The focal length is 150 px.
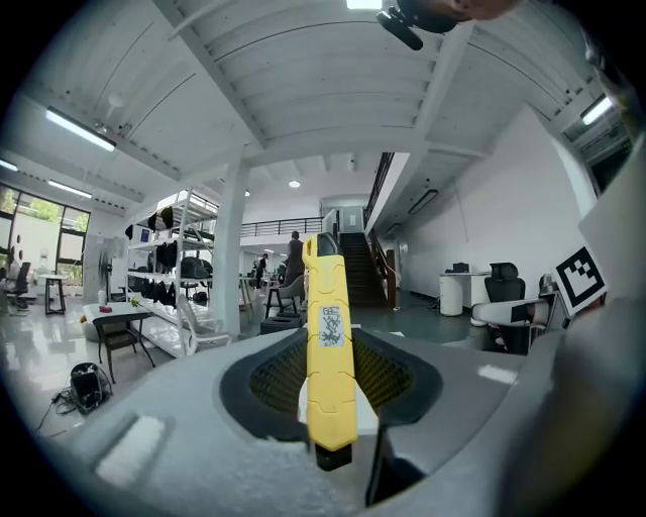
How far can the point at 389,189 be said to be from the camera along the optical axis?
2.82m

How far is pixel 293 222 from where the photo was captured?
6.80 m

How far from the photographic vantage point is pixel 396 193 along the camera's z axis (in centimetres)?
276.9

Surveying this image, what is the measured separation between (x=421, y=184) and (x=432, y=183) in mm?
235

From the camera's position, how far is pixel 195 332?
93.2cm

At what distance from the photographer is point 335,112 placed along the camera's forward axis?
1.36 metres

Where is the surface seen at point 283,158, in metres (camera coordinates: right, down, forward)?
(-0.564, -1.281, 1.797)

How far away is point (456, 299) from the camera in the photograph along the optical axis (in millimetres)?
2037

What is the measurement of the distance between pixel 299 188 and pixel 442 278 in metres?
6.69

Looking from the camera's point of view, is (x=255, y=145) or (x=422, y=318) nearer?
(x=255, y=145)

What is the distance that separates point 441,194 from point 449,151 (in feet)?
4.38

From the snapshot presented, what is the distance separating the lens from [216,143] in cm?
161.5

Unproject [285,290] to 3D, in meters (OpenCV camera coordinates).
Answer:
(-0.474, 0.431, 1.730)

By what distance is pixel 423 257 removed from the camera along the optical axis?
12.711ft

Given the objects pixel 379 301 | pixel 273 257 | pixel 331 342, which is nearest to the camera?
pixel 331 342

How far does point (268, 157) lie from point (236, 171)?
46.7 centimetres

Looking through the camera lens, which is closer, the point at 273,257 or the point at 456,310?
the point at 456,310
